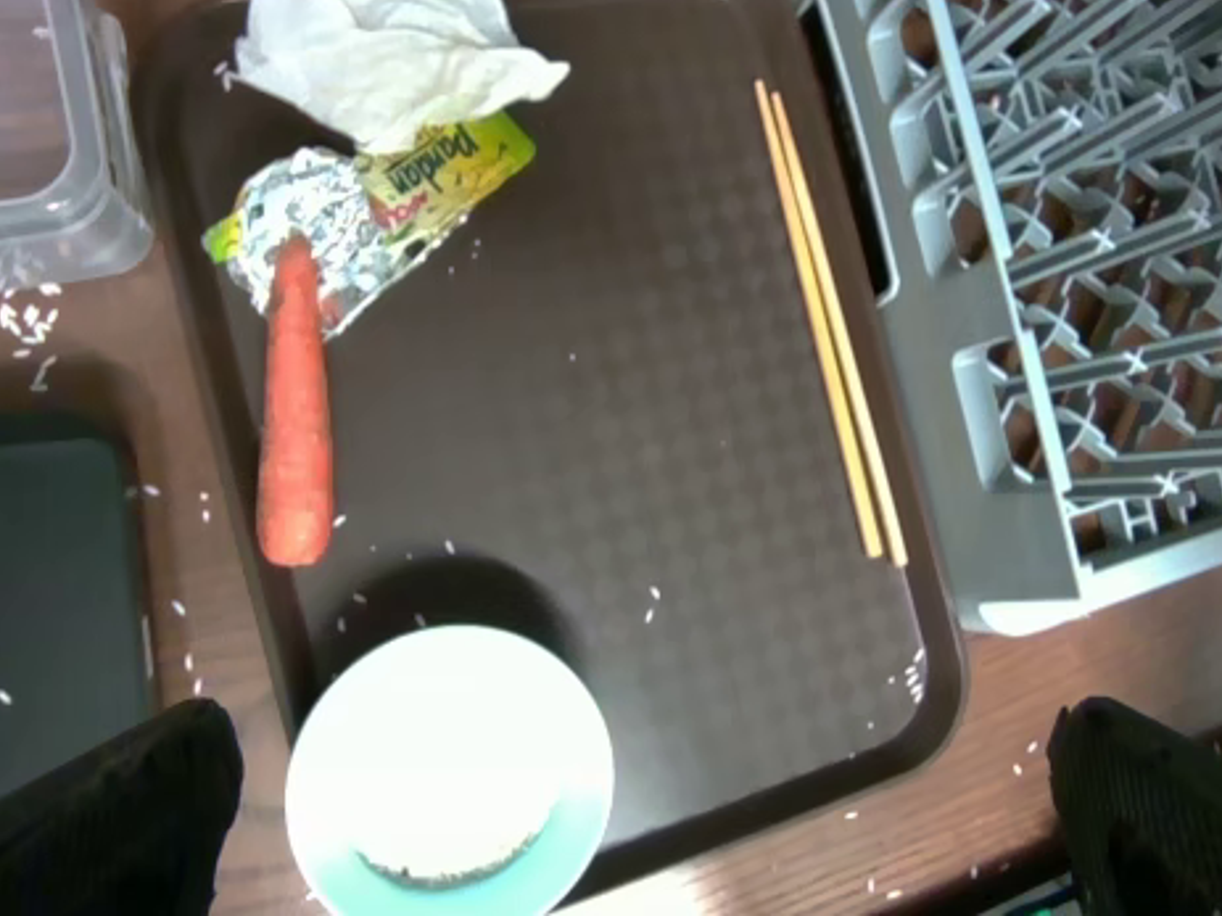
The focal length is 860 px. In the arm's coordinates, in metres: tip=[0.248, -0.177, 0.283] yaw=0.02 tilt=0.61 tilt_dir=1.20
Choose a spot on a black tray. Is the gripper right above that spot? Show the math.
Black tray: pixel (14, 574)
Going straight down, the gripper lands at: (474, 585)
Offset right in the picture ~ -0.175 m
Offset up in the picture ~ 0.004 m
Picture right, in the arm's axes = (cos(yaw), sin(yaw)) = (cos(0.02), sin(0.02)) = (1.000, 0.020)
Picture up, in the arm's axes = (-sin(yaw), cos(yaw)) = (-0.020, 1.000)
Move = offset right * picture right + offset up * picture up = -0.175 * (1.000, 0.020) + 0.004 * (-0.020, 1.000) = (-0.175, 0.001) m
New position = tip + move = (0.248, -0.177) + (-0.175, 0.001) = (0.073, -0.176) m
Distance to move = sqrt((-0.175)**2 + 0.001**2) = 0.175 m
Lined up (within 0.02 m)? 0.175 >= 0.02, so no
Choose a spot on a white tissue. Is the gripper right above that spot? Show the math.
White tissue: pixel (394, 43)
Going straight down, the gripper lands at: (474, 585)
Offset right in the picture ~ -0.042 m
Offset up in the picture ~ 0.227 m
Picture right, in the arm's axes = (cos(yaw), sin(yaw)) = (cos(0.02), sin(0.02)) = (1.000, 0.020)
Picture up, in the arm's axes = (-sin(yaw), cos(yaw)) = (-0.020, 1.000)
Move = offset right * picture right + offset up * picture up = -0.042 * (1.000, 0.020) + 0.227 * (-0.020, 1.000) = (-0.047, 0.226) m
New position = tip + move = (0.248, -0.177) + (-0.047, 0.226) = (0.201, 0.049) m
Distance to move = sqrt((-0.047)**2 + 0.226**2) = 0.231 m
Lined up (within 0.02 m)? 0.231 >= 0.02, so no
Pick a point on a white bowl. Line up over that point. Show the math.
White bowl: pixel (447, 769)
Going straight down, the gripper lands at: (474, 585)
Offset right in the picture ~ -0.009 m
Offset up in the picture ~ -0.074 m
Picture right, in the arm's axes = (cos(yaw), sin(yaw)) = (cos(0.02), sin(0.02)) = (1.000, 0.020)
Picture up, in the arm's axes = (-sin(yaw), cos(yaw)) = (-0.020, 1.000)
Move = offset right * picture right + offset up * picture up = -0.009 * (1.000, 0.020) + (-0.074) * (-0.020, 1.000) = (-0.008, -0.074) m
New position = tip + move = (0.248, -0.177) + (-0.008, -0.074) = (0.240, -0.251) m
Distance to move = sqrt((-0.008)**2 + (-0.074)**2) = 0.074 m
Lined up to begin with (within 0.02 m)? 0.074 >= 0.02, so no
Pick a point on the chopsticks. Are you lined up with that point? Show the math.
Chopsticks: pixel (830, 312)
Going straight down, the gripper lands at: (474, 585)
Offset right in the picture ~ 0.165 m
Offset up in the picture ~ 0.131 m
Picture right, in the arm's axes = (cos(yaw), sin(yaw)) = (cos(0.02), sin(0.02)) = (1.000, 0.020)
Picture up, in the arm's axes = (-sin(yaw), cos(yaw)) = (-0.020, 1.000)
Move = offset right * picture right + offset up * picture up = 0.165 * (1.000, 0.020) + 0.131 * (-0.020, 1.000) = (0.162, 0.134) m
New position = tip + move = (0.248, -0.177) + (0.162, 0.134) = (0.410, -0.043) m
Distance to move = sqrt(0.162**2 + 0.134**2) = 0.210 m
Lined up (within 0.02 m)? 0.210 >= 0.02, so no
